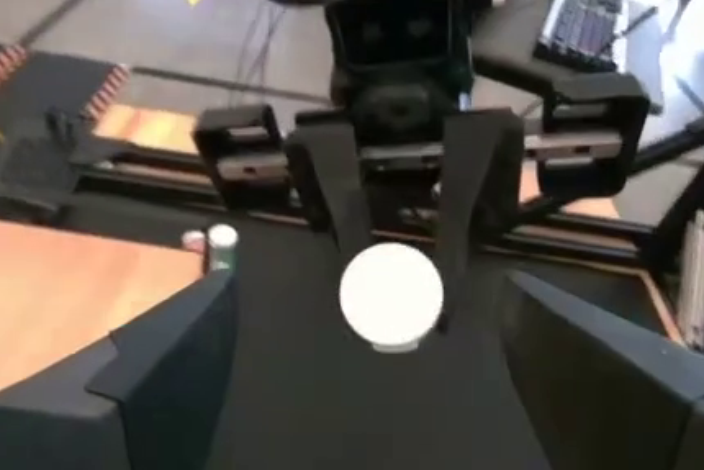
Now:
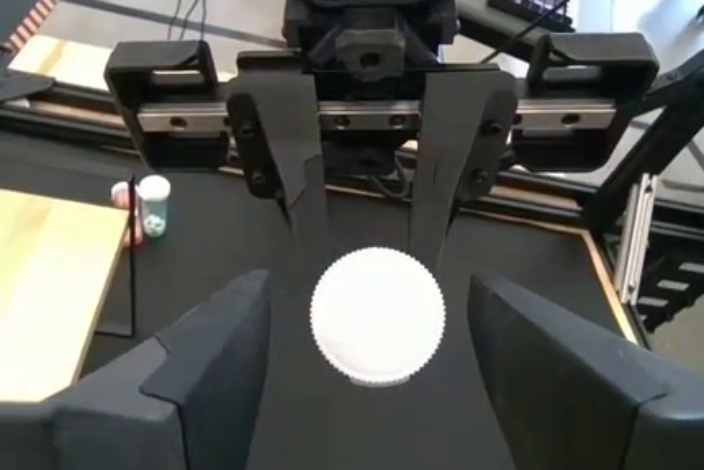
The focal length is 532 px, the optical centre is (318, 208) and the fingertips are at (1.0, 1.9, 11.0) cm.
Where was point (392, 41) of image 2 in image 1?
[415, 95]
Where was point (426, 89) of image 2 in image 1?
[444, 131]
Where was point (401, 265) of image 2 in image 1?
[410, 257]
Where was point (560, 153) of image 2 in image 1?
[580, 182]
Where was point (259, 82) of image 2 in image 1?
[310, 134]
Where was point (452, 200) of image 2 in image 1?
[470, 219]
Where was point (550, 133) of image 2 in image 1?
[571, 165]
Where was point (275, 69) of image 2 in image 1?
[324, 123]
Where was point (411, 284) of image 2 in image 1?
[418, 273]
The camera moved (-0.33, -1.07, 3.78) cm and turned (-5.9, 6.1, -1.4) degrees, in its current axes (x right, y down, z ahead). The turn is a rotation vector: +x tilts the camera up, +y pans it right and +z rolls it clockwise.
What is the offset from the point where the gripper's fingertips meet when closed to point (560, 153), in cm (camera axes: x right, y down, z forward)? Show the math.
Match in image 1: (580, 182)
Lens distortion: small
Corrected for the turn = (580, 182) rotated by (5.9, -6.1, 1.4) degrees = (516, 135)
Shift in x = 516 - 560 = -44 px
Pixels from centre = 516 - 318 = 198 px
Depth = (focal length · move right - pixels from centre · move ahead) / shift = (532 · (-0.33) - 198 · 3.78) / (-44) = (-175.56 - 748.44) / (-44) = -924 / (-44) = 21.0 cm
Right of the camera = (x - centre x) · depth / focal length = (560 - 318) · 21.0 / 532 = 9.6 cm
Down from the camera = (y - centre y) · depth / focal length = (153 - 208) · 21.0 / 532 = -2.2 cm
From the fingertips = (right, down, depth) - fingertips = (9.6, -2.2, 21.0) - (1.0, 1.9, 11.0) = (8.6, -4.1, 10.0) cm
Between the fingers? no
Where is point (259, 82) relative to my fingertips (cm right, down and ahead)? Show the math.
Match in image 1: (310, 134)
Lens distortion: small
Corrected for the turn = (310, 134) rotated by (5.9, -6.1, 1.4) degrees = (255, 75)
Shift in y = 75 - 82 = -7 px, too small to triangulate
Estimated depth ≈ 16.8 cm
Right of the camera = (x - centre x) · depth / focal length = (259 - 318) · 16.8 / 532 = -1.9 cm
Down from the camera = (y - centre y) · depth / focal length = (82 - 208) · 16.8 / 532 = -4.0 cm
From the fingertips = (right, down, depth) - fingertips = (-1.9, -4.0, 16.8) - (1.0, 1.9, 11.0) = (-2.9, -5.9, 5.8) cm
Between the fingers? no
